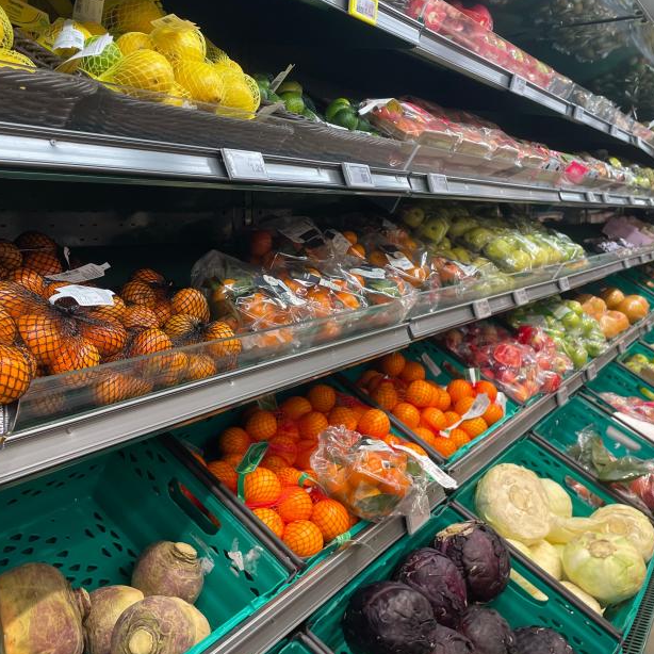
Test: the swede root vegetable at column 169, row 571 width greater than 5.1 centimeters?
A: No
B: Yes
B
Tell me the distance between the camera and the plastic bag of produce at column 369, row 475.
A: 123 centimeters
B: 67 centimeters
A
